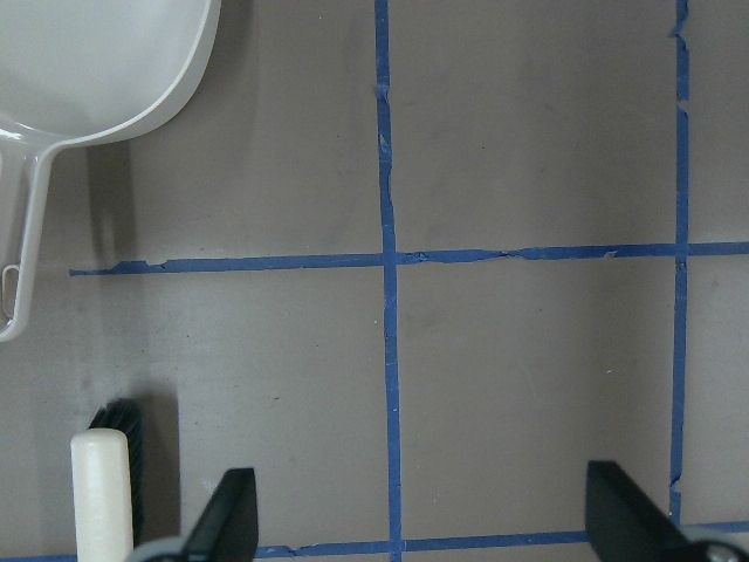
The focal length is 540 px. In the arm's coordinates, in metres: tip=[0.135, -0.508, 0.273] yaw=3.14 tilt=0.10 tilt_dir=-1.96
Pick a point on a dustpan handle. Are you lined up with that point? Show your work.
Dustpan handle: at (25, 166)
Where the gripper would land: (380, 346)
Error right in the image ≈ -0.235 m
Error up in the image ≈ 0.136 m
Image right, in the arm's axes = (cos(yaw), sin(yaw)) = (cos(3.14), sin(3.14)) = (-1.000, 0.002)
Image up, in the arm's axes = (-sin(yaw), cos(yaw)) = (-0.002, -1.000)
Move = error right × image right + error up × image up = -0.235 × (-1.000, 0.002) + 0.136 × (-0.002, -1.000) = (0.235, -0.136) m
Goal = tip + move = (0.135, -0.508) + (0.235, -0.136) = (0.370, -0.644) m
Length of the move = √(0.235² + (-0.136)²) = 0.272 m
Lined up (within 0.02 m)? 0.272 ≥ 0.02, so no
